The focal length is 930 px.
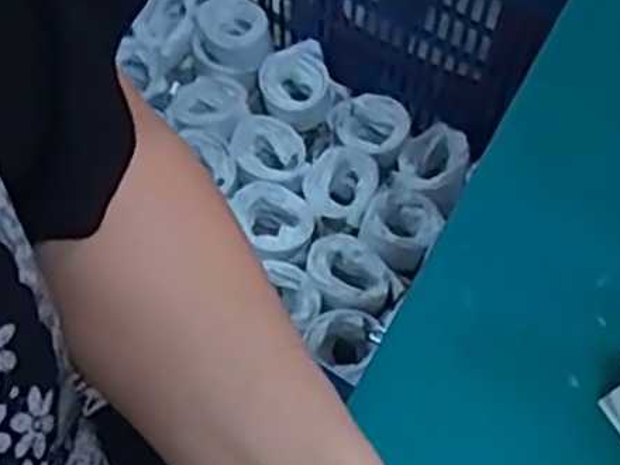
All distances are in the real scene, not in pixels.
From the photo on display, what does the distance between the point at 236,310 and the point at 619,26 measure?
0.997 ft

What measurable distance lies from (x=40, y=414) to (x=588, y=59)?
35.6 centimetres

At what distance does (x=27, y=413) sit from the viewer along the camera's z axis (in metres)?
0.296

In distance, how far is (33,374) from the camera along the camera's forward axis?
0.292 meters

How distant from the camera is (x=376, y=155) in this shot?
1.213 m

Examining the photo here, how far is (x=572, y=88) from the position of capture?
508 millimetres

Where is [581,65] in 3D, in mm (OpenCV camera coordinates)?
(150, -92, 513)

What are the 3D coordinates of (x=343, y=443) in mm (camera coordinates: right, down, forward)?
(11, 69, 300)

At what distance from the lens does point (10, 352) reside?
279mm

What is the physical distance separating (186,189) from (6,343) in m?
0.111

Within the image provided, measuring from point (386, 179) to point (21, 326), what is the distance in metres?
0.928

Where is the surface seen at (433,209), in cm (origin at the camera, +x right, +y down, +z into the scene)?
(15.5, -2.9, 115.9)

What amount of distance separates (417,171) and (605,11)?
0.697 m

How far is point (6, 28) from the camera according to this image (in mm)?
253

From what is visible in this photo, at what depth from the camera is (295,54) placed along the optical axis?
1.262m

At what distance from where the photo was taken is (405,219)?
3.840 ft

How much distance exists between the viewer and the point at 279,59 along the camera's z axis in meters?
1.268
